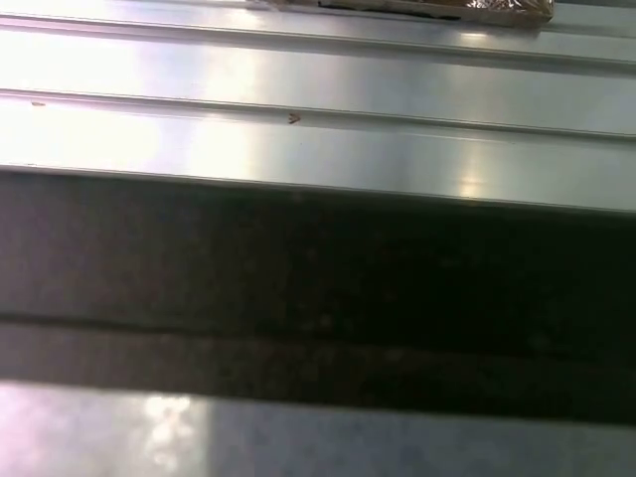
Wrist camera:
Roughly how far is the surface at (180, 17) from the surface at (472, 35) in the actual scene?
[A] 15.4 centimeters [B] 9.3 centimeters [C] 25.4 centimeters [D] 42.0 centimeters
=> A
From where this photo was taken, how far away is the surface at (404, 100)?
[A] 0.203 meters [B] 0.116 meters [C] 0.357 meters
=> A
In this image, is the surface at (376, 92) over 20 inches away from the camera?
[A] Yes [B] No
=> B
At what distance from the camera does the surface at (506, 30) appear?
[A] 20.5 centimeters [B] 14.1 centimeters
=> A
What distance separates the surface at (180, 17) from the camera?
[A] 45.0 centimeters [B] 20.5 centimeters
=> B
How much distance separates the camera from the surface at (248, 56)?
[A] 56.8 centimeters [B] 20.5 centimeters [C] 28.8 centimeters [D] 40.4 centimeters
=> B
